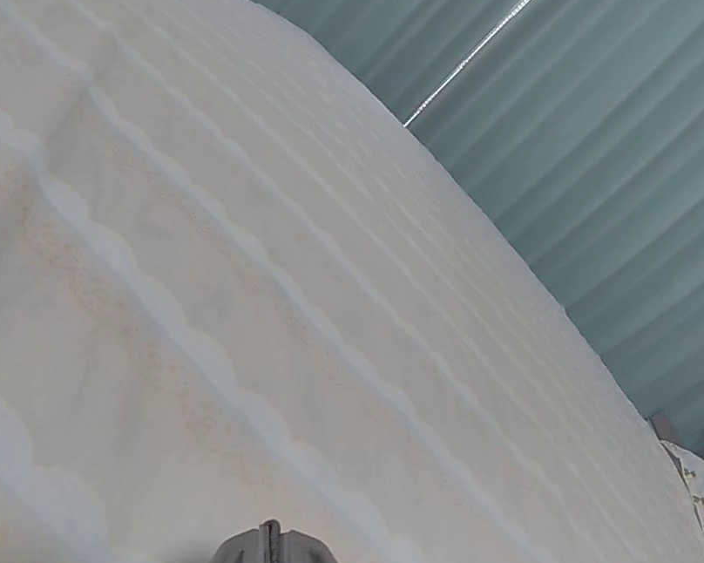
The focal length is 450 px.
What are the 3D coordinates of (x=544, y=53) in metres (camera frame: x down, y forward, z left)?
(-0.642, 1.193, -0.561)

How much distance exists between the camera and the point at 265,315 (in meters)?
0.200

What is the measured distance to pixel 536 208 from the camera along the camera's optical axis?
4.413ft

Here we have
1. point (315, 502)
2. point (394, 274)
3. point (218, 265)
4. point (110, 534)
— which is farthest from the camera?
point (394, 274)

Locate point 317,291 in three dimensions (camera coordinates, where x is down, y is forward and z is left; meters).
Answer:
(0.005, 0.247, 0.019)

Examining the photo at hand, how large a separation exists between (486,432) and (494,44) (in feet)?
4.109

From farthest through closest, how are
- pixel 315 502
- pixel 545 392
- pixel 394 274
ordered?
pixel 545 392 → pixel 394 274 → pixel 315 502

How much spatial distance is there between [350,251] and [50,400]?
23.2cm

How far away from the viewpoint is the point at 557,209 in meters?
1.330

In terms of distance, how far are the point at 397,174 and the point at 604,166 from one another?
95.3 centimetres

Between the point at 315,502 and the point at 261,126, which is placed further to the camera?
the point at 261,126

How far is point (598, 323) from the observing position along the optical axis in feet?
4.576

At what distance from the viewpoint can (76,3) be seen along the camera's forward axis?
0.273m

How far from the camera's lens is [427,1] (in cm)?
121.9

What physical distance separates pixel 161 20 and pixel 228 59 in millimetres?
80

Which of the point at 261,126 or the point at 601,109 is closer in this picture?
the point at 261,126

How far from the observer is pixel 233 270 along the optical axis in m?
0.203

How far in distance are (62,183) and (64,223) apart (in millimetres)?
23

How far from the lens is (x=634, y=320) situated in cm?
136.0

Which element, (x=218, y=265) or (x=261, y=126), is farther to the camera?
(x=261, y=126)

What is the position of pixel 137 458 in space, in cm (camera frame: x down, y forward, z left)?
(5.1, 11.4, 6.1)

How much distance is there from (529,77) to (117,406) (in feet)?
4.590

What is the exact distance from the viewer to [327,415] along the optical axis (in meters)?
0.189
